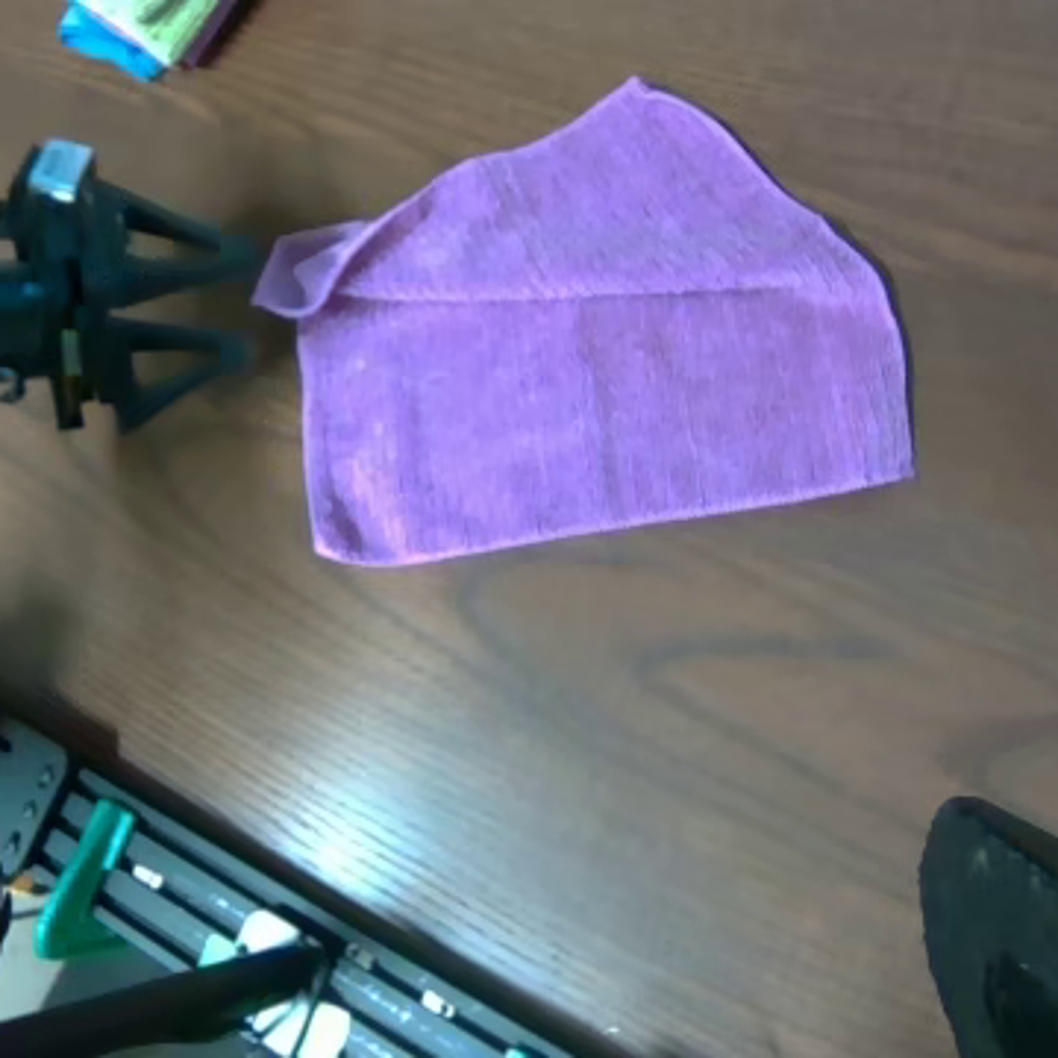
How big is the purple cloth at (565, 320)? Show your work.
Actual span ≈ 29.6 cm
Edges: (304, 373), (863, 261)
Span in the image = sqrt((863 - 304)^2 + (373 - 261)^2) = 570 px
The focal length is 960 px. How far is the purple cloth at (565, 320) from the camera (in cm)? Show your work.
Depth = focal length * actual span / span in the image = 960 * 29.6 / 570 = 49.9 cm
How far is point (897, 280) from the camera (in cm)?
45.5
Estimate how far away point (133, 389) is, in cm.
49.0
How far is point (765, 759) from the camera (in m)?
0.413
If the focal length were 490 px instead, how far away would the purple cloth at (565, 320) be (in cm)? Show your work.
Depth = focal length * actual span / span in the image = 490 * 29.6 / 570 = 25.4 cm
